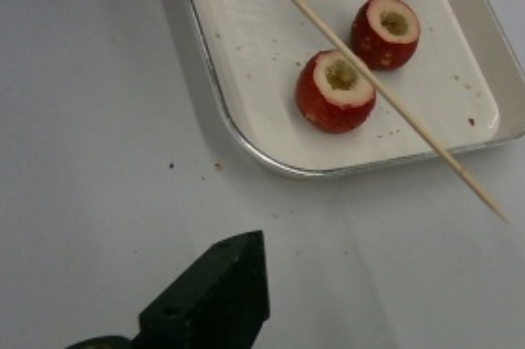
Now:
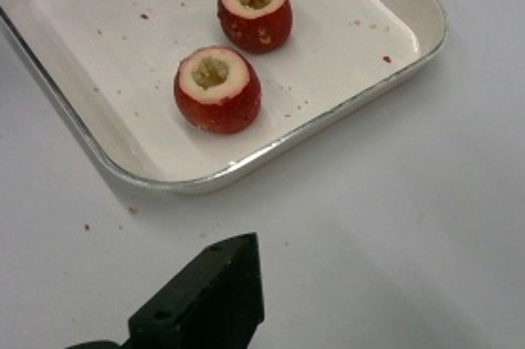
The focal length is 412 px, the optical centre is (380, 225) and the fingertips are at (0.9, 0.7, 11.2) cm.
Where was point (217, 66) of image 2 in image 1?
[346, 70]
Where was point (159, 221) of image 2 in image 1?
[240, 187]
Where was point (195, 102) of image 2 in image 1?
[321, 97]
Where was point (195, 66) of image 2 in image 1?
[329, 63]
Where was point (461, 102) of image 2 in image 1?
[516, 185]
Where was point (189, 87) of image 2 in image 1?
[321, 81]
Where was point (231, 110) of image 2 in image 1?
[347, 116]
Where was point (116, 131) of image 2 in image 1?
[226, 83]
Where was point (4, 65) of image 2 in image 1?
out of view
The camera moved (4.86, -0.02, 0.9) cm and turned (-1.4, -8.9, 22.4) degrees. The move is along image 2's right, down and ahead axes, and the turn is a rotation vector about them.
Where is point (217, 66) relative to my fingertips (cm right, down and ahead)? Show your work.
In image 1: (346, 70)
Lens distortion: small
With the camera's turn undone = (346, 70) rotated by (1.4, 8.9, -22.4) degrees = (350, 73)
Shift in x = 350 - 217 = 133 px
Pixels from centre = 350 - 380 = -30 px
Depth = (focal length * move right - pixels from centre * move ahead) / shift = (412 * 4.86 - (-30) * 0.9) / 133 = (2002.32 - (-27)) / 133 = 2029.32 / 133 = 15.3 cm
Right of the camera = (x - centre x) * depth / focal length = (217 - 380) * 15.3 / 412 = -6.1 cm
Down from the camera = (y - centre y) * depth / focal length = (66 - 225) * 15.3 / 412 = -5.9 cm
Offset = (right, down, depth) - fingertips = (-6.1, -5.9, 15.3) - (0.9, 0.7, 11.2) = (-7.0, -6.6, 4.1) cm
Between the fingers? no
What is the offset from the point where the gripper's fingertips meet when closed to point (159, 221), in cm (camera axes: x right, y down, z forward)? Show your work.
In image 1: (240, 187)
Lens distortion: small
With the camera's turn undone = (240, 187) rotated by (1.4, 8.9, -22.4) degrees = (301, 221)
Shift in x = 301 - 159 = 142 px
Pixels from centre = 301 - 380 = -79 px
Depth = (focal length * move right - pixels from centre * move ahead) / shift = (412 * 4.86 - (-79) * 0.9) / 142 = (2002.32 - (-71.1)) / 142 = 2073.42 / 142 = 14.6 cm
Right of the camera = (x - centre x) * depth / focal length = (159 - 380) * 14.6 / 412 = -7.8 cm
Down from the camera = (y - centre y) * depth / focal length = (221 - 225) * 14.6 / 412 = -0.1 cm
Offset = (right, down, depth) - fingertips = (-7.8, -0.1, 14.6) - (0.9, 0.7, 11.2) = (-8.7, -0.8, 3.4) cm
Between the fingers? no
